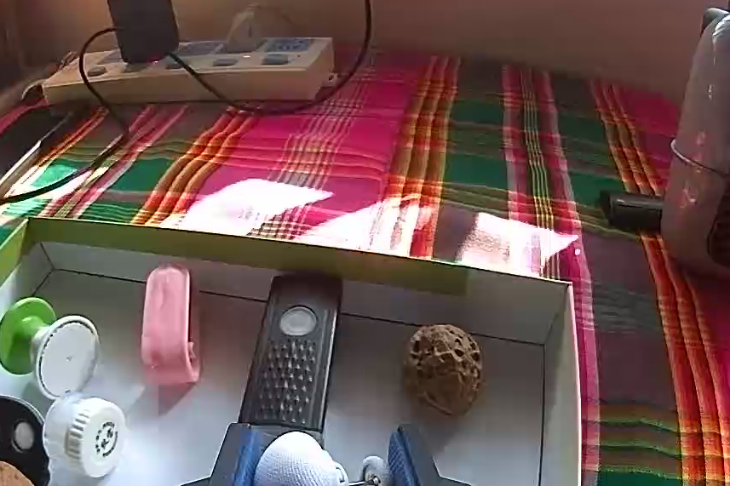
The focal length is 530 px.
**Question:** Compare the depth of the power strip seen at (x=281, y=65) and the walnut seen at (x=442, y=366). Which is farther?
**Answer:** The power strip.

**Question:** What width must the gripper clear to close on the walnut seen at (x=442, y=366) in m? A rough figure will do.
**Answer:** 0.03 meters.

